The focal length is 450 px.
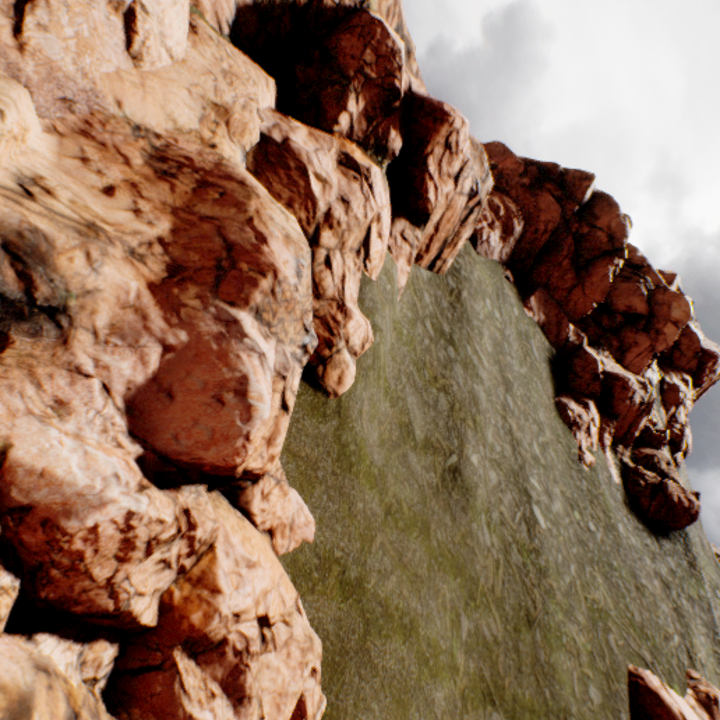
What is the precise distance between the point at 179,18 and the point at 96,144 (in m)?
4.11

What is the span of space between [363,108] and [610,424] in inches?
1382

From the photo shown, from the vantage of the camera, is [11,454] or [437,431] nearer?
[11,454]

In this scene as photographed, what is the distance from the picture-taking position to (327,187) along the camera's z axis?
14.1 metres

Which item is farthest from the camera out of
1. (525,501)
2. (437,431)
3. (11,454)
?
(525,501)

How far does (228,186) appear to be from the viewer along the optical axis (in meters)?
9.27

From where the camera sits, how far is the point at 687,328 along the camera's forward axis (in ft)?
197

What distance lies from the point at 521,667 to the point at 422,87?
90.4 ft

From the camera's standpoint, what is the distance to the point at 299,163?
1333cm

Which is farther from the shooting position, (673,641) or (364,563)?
(673,641)

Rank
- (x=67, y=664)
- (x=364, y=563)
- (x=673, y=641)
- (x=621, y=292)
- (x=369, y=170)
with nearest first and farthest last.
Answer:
(x=67, y=664) → (x=364, y=563) → (x=369, y=170) → (x=673, y=641) → (x=621, y=292)

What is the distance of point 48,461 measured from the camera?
18.3ft

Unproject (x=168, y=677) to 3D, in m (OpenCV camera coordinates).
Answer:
(-3.29, 5.47, 7.26)

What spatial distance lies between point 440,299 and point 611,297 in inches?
1368

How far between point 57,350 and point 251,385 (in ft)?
9.13

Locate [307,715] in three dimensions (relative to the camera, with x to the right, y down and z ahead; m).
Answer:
(-1.20, 8.25, 9.76)

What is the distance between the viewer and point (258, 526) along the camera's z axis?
10.1 metres

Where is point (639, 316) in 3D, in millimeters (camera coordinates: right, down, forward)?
(30494, -4592, 49378)

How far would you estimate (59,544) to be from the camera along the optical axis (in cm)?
544

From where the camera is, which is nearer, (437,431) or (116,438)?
(116,438)

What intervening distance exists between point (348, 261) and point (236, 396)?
952 cm

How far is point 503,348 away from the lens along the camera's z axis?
3040 centimetres

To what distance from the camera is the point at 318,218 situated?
545 inches
